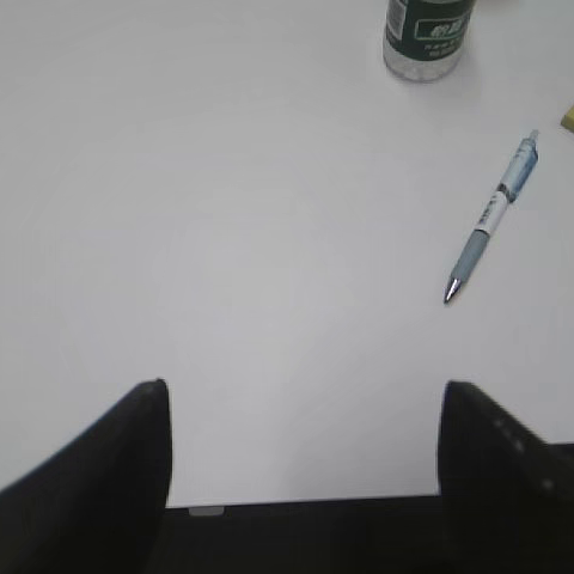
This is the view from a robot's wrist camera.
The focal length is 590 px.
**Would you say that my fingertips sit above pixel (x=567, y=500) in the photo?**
Yes.

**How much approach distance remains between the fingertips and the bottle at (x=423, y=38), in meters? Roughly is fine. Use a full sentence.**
The axial distance from the jaws to the bottle at (x=423, y=38) is 0.34 meters.

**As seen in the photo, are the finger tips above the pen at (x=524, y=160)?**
No.

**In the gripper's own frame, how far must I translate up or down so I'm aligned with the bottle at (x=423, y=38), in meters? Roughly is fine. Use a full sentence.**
In the tool frame, the vertical correction needed to align with the bottle at (x=423, y=38) is 0.07 meters up.

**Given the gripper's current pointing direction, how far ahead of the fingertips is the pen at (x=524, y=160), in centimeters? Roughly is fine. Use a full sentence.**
Counting only the direction the gripper points, the pen at (x=524, y=160) is ahead of the jaw tips by 31 centimeters.

